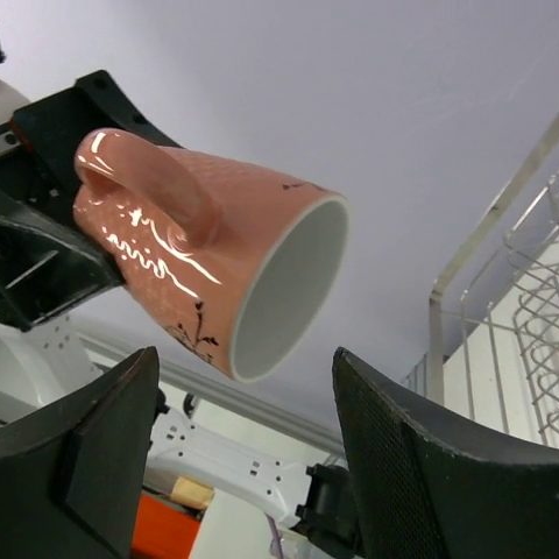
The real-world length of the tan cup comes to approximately 11.4 centimeters.
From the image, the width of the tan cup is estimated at 6.8 centimeters.
